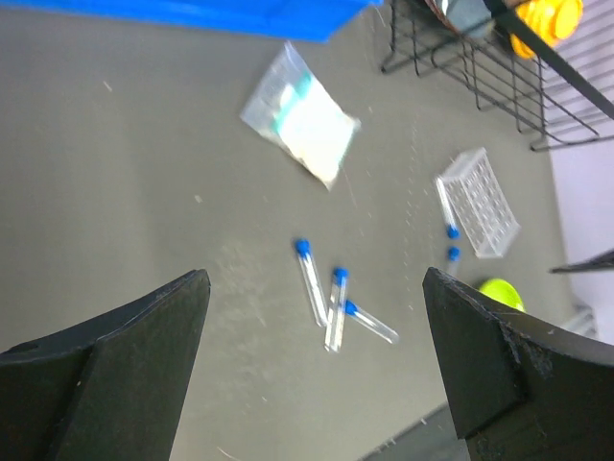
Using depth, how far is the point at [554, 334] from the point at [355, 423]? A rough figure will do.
35 cm
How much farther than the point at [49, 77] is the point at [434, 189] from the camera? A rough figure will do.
24 cm
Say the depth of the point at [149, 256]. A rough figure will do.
29 cm
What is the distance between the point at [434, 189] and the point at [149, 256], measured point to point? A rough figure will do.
36 cm
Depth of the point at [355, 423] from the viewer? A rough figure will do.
39 cm
